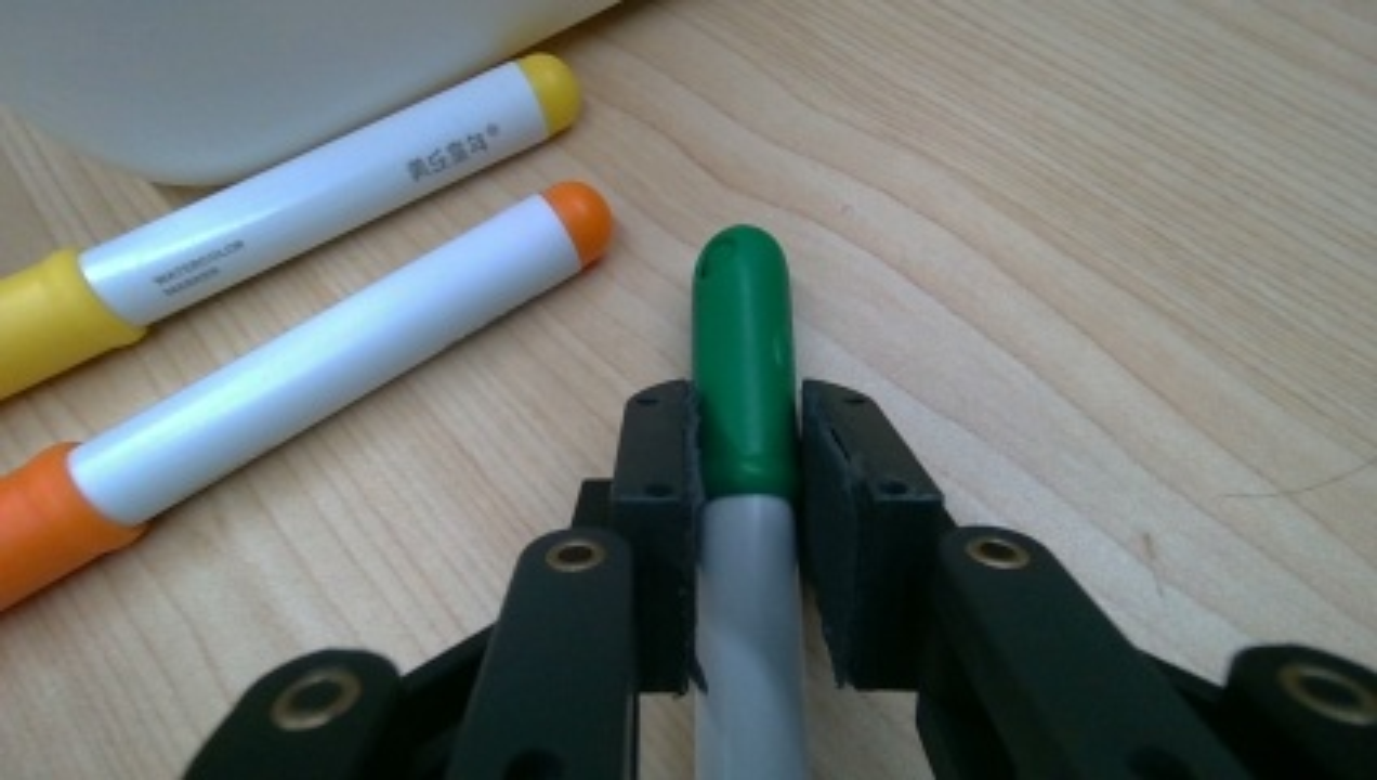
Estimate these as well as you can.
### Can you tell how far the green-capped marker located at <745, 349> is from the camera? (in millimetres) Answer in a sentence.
The green-capped marker located at <745, 349> appears at a camera distance of 93 millimetres.

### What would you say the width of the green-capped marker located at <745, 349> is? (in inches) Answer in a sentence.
In reality, the green-capped marker located at <745, 349> is 0.5 inches wide.

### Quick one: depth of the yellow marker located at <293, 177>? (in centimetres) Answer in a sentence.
The depth of the yellow marker located at <293, 177> is 12.2 centimetres.

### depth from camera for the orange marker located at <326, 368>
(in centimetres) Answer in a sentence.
From where the picture was taken, the orange marker located at <326, 368> is about 10.7 centimetres away.

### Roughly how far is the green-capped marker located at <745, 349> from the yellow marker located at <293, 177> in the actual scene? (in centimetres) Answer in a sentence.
A straight line from the green-capped marker located at <745, 349> to the yellow marker located at <293, 177> would be 8.7 centimetres long.

